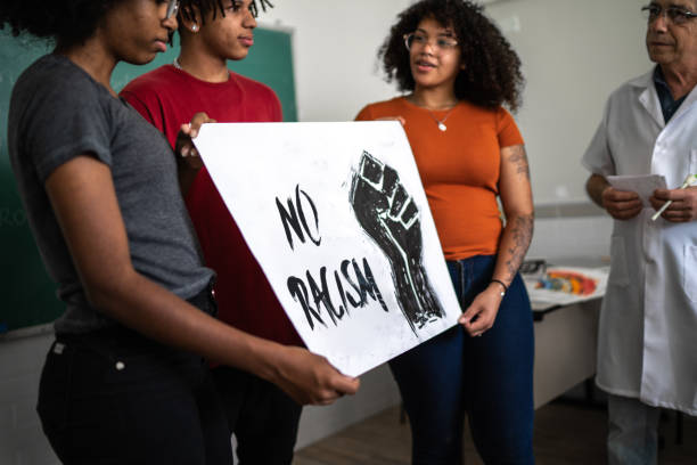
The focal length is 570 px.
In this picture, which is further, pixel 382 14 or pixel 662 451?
pixel 382 14

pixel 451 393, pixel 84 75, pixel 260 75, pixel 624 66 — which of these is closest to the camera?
pixel 84 75

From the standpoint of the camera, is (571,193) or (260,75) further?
(571,193)

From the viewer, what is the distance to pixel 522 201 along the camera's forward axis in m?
1.51

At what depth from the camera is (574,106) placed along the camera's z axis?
120 inches

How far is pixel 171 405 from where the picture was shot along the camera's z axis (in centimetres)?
84

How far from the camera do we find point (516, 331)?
54.8 inches

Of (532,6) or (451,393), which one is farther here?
(532,6)

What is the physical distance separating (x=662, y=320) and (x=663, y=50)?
0.79 m

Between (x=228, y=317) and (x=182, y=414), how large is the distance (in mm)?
359

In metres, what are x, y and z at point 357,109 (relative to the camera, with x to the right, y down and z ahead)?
(0.04, -0.62, 2.90)

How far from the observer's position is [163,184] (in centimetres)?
86

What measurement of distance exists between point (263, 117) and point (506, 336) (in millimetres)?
770

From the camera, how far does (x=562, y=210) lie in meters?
3.11

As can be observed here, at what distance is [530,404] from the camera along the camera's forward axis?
1409 mm

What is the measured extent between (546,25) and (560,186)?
0.87m

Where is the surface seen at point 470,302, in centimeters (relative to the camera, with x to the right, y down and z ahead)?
(30, 17, 139)

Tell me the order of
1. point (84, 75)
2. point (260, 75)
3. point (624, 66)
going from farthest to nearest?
point (624, 66) > point (260, 75) > point (84, 75)

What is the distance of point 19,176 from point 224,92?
1.71 ft

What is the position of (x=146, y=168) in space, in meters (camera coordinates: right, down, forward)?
(-0.29, -0.09, 0.83)

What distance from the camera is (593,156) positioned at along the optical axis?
6.40 ft

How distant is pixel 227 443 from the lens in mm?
1006

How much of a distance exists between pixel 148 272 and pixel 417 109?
888 mm
